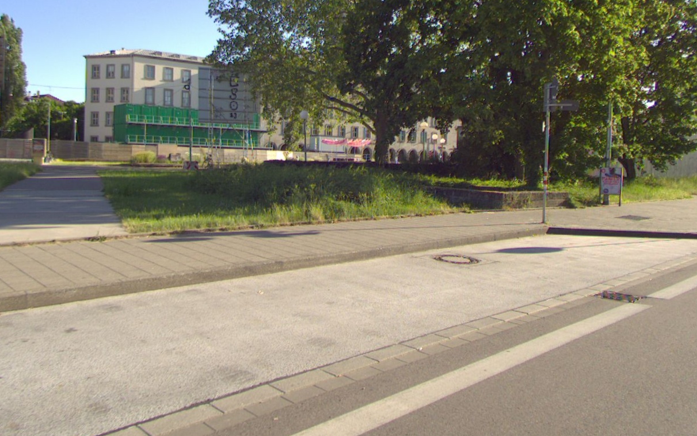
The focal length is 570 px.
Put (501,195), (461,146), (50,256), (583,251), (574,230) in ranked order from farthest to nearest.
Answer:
1. (461,146)
2. (501,195)
3. (574,230)
4. (583,251)
5. (50,256)

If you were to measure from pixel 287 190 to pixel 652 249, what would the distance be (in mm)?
7588

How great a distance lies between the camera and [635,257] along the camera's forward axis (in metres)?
10.5

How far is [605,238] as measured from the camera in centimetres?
1265

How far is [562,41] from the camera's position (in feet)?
62.7

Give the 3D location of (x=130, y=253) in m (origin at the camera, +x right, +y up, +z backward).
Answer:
(-2.94, -0.46, -7.50)

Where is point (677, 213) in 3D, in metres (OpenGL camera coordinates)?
(9.26, 0.17, -17.29)

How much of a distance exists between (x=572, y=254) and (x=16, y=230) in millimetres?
9119

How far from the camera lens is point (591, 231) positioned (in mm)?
13810

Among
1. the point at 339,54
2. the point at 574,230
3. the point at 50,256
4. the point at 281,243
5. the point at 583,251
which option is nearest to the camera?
the point at 50,256

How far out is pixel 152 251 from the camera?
761 cm

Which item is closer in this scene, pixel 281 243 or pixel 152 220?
pixel 281 243

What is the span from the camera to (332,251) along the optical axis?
861cm

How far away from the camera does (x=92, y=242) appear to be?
8014mm

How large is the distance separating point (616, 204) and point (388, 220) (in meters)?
10.6

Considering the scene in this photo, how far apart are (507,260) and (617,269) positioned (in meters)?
1.58

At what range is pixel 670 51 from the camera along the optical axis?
34167 millimetres

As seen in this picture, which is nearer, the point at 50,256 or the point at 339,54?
the point at 50,256

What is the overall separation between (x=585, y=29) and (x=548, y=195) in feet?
15.7

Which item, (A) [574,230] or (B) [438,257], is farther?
(A) [574,230]

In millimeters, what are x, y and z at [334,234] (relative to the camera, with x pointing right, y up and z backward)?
(-272, -274, -10085)

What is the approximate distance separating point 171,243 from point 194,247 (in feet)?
1.25

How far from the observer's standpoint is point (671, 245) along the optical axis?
12112mm
